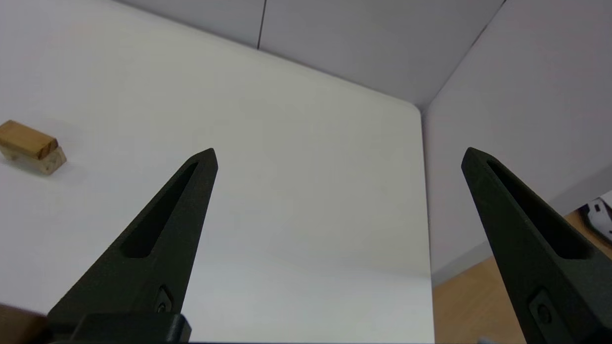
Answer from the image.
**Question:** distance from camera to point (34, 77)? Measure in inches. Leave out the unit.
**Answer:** 19.7

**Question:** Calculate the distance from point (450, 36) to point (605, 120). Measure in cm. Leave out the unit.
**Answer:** 35.4

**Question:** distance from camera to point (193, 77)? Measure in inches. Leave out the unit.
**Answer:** 23.3

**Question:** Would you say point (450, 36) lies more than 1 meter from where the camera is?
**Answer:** no

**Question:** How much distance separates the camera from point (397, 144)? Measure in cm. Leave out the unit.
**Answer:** 62.4

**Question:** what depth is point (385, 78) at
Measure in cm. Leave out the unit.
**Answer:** 64.1

